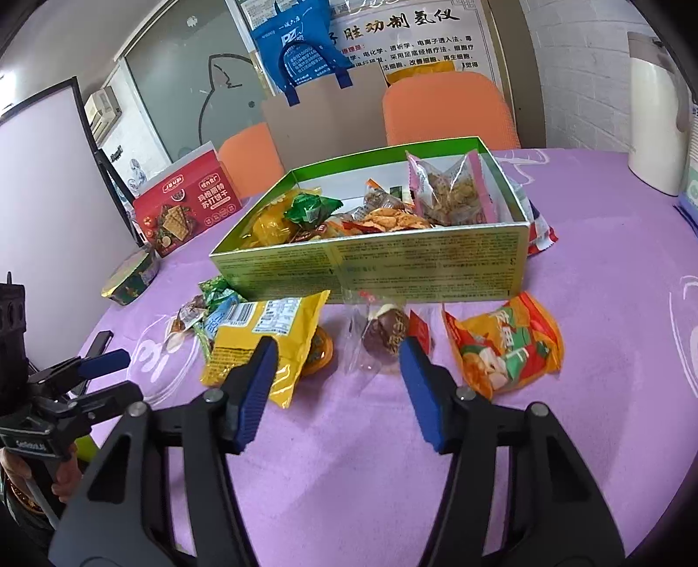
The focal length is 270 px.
Input: In the actual world, pixel (x=395, y=142) is how far from pixel (x=254, y=197)? Report lengths in mm.
Output: 393
Input: What is the direct line distance between pixel (x=535, y=196) and pixel (x=319, y=483)? Report lengths in mm.
Output: 362
Input: checking depth order, pixel (x=535, y=196) or pixel (x=538, y=237) nearer the camera?
Output: pixel (x=538, y=237)
Input: camera distance: pixel (x=319, y=483) less than pixel (x=254, y=197)?
Output: yes
Input: What's the z-distance of pixel (x=395, y=142) from the camera? Report lengths in mm.
Output: 646
Input: Depth estimate for pixel (x=508, y=288), please. Report lengths in mm.
Output: 171
Input: Depth estimate for pixel (x=418, y=448), please. Report lengths in mm.
Output: 126
Input: how far away is pixel (x=538, y=237) from pixel (x=508, y=288)
Report lengths in mm.
Output: 75
